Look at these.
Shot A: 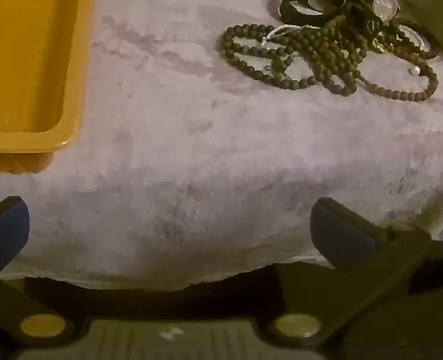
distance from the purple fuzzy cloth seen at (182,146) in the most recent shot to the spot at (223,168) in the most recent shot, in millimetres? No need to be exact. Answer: In the real scene, the purple fuzzy cloth seen at (182,146) in the most recent shot and the spot at (223,168) in the most recent shot are separated by 33 mm, point to point.
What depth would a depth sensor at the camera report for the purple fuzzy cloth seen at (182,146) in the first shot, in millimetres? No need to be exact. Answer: The distance between the lens and the purple fuzzy cloth seen at (182,146) in the first shot is 307 mm.
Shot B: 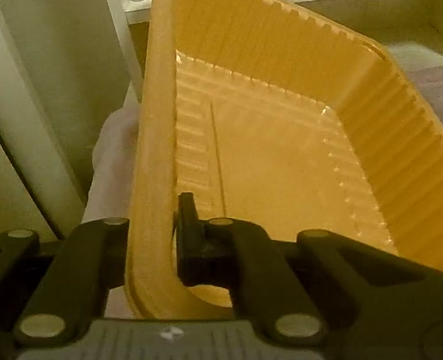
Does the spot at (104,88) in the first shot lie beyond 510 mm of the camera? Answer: no
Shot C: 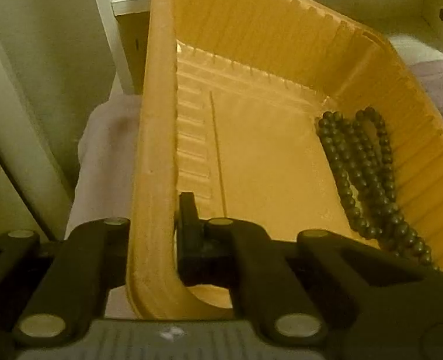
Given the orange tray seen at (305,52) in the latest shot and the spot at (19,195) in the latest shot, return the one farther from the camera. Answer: Of the two, the orange tray seen at (305,52) in the latest shot and the spot at (19,195) in the latest shot, the farther is the spot at (19,195) in the latest shot.
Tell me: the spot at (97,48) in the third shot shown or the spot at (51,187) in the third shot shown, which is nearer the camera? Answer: Of the spot at (97,48) in the third shot shown and the spot at (51,187) in the third shot shown, the camera is closer to the spot at (97,48) in the third shot shown.
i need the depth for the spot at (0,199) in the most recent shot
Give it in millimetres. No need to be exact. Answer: The picture puts the spot at (0,199) in the most recent shot at a depth of 520 mm.
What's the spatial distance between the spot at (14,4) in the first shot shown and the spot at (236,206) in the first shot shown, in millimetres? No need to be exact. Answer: Going straight from the spot at (14,4) in the first shot shown to the spot at (236,206) in the first shot shown covers 288 mm.
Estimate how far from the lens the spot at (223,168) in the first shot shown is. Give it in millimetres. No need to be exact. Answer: The spot at (223,168) in the first shot shown is at a depth of 305 mm.
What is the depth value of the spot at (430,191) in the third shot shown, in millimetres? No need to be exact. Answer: Relative to the camera, the spot at (430,191) in the third shot shown sits at a depth of 245 mm.
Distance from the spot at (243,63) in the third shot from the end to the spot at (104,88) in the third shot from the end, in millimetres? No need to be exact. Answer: Straight-line distance, the spot at (104,88) in the third shot from the end to the spot at (243,63) in the third shot from the end: 118 mm.
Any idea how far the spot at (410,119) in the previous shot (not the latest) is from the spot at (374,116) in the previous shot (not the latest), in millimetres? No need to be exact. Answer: The vector from the spot at (410,119) in the previous shot (not the latest) to the spot at (374,116) in the previous shot (not the latest) has a length of 38 mm.
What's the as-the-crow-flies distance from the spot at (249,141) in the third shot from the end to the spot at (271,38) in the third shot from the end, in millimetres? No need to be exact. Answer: Taking depth into account, the spot at (249,141) in the third shot from the end and the spot at (271,38) in the third shot from the end are 121 mm apart.
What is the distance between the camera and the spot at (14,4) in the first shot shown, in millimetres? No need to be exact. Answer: The estimated depth of the spot at (14,4) in the first shot shown from the camera is 365 mm.
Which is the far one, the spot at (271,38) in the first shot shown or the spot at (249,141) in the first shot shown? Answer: Of the spot at (271,38) in the first shot shown and the spot at (249,141) in the first shot shown, the one sitting further away is the spot at (271,38) in the first shot shown.
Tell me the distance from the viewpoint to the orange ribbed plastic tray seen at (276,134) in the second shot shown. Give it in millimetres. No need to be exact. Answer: The orange ribbed plastic tray seen at (276,134) in the second shot shown appears at a camera distance of 299 mm.
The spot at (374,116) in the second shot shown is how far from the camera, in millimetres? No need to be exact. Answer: From the look of it, the spot at (374,116) in the second shot shown is 321 mm from the camera.
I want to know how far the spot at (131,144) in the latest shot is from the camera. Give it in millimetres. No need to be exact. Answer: The spot at (131,144) in the latest shot is at a depth of 342 mm.
